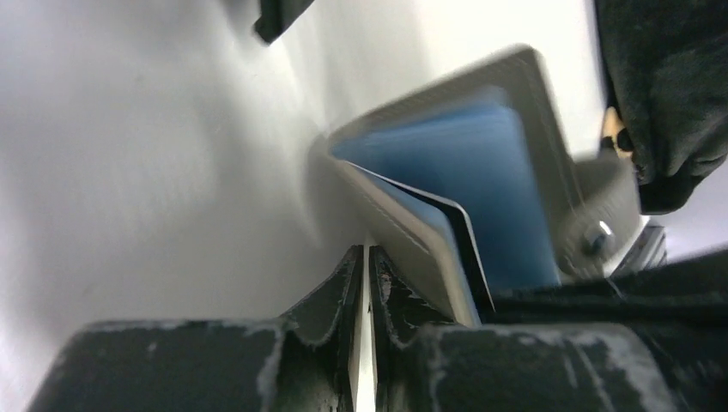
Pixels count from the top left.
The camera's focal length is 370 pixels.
Depth estimate for point <249, 318>, please. Answer in a sentence. The camera depth at point <249, 318> is 0.121 m.
Depth estimate for point <21, 315>, please. Answer in a sentence. The camera depth at point <21, 315> is 0.084 m.
Depth estimate for point <600, 372>, please. Answer in a sentence. The camera depth at point <600, 372> is 0.031 m.
Depth estimate for point <171, 148>, please. Answer in a sentence. The camera depth at point <171, 148> is 0.106 m.
Depth estimate for point <708, 260>, please. Answer in a sentence. The camera depth at point <708, 260> is 0.078 m.
